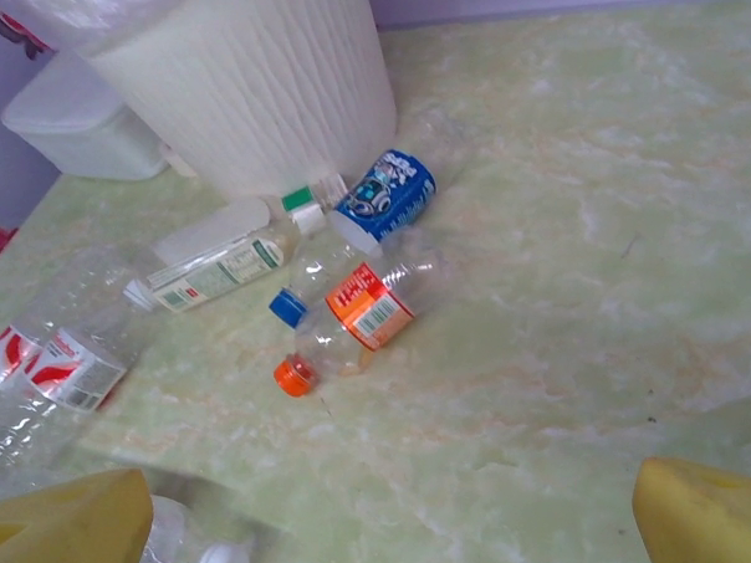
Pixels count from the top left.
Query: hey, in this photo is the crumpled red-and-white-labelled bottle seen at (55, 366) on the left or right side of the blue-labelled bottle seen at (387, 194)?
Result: Left
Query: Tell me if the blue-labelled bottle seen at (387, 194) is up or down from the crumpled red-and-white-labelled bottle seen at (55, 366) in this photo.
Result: Up
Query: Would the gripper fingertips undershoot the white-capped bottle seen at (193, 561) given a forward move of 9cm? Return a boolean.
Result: True
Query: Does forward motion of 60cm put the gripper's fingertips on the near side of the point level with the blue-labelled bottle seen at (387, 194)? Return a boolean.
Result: False
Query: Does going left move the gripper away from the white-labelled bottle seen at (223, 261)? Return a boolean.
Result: False
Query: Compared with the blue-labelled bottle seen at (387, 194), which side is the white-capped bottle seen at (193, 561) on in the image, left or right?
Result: Left
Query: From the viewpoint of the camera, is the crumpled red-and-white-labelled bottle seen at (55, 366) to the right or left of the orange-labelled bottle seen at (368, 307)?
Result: Left
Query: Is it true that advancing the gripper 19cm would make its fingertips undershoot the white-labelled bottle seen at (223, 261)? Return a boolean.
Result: True
